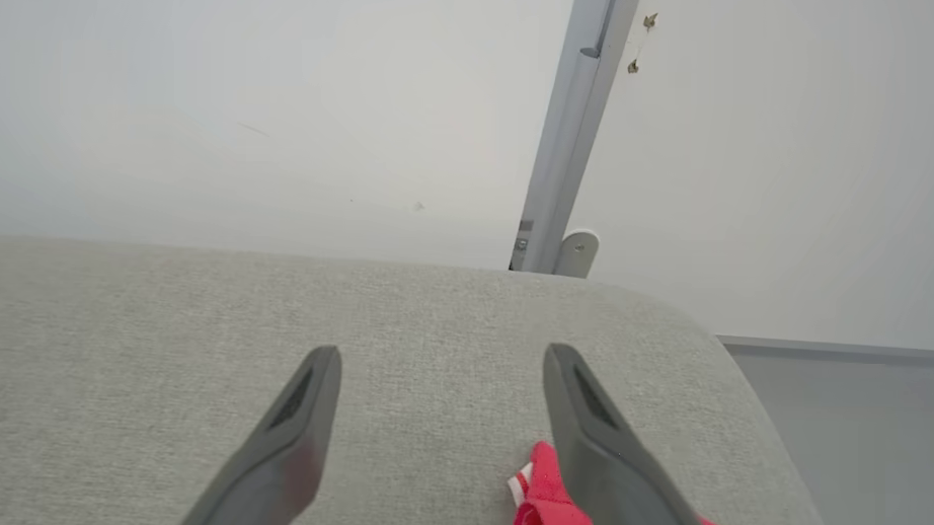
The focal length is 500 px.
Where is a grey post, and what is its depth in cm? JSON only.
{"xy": [582, 92], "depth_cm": 42.1}
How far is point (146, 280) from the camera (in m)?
0.337
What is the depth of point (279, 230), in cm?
48.4
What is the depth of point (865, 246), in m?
0.591
